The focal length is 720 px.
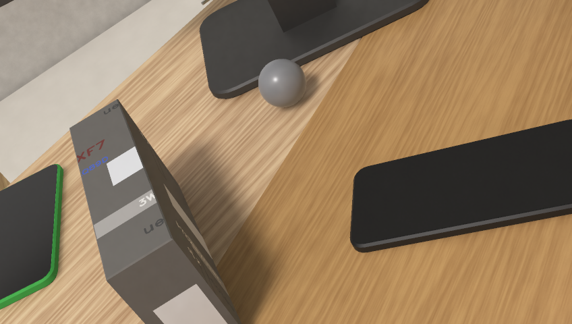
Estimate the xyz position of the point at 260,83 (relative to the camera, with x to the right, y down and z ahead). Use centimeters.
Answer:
(-2.1, -6.4, 58.8)

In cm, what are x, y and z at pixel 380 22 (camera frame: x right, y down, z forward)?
(8.2, -12.1, 62.7)

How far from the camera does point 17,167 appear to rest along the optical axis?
2779 millimetres

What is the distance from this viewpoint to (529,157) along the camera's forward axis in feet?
1.44

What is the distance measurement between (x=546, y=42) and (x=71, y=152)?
17.42 inches

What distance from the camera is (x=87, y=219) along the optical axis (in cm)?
60.7

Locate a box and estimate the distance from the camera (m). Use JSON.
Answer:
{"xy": [146, 226], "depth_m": 0.402}

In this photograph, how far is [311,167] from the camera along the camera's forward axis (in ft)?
1.75

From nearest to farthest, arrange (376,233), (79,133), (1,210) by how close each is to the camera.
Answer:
(376,233) → (79,133) → (1,210)

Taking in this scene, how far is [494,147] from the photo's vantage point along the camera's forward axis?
459 millimetres

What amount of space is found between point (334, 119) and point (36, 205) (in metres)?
0.28

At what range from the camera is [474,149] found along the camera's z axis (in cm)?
46.5

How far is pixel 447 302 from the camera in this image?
399 mm

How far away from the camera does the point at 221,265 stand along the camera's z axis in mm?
496

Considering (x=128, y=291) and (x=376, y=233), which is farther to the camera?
(x=376, y=233)

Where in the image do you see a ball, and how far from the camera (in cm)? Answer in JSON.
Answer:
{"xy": [282, 83], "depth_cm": 57.7}

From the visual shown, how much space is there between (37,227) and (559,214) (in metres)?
0.42

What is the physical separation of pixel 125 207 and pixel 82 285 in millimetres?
150
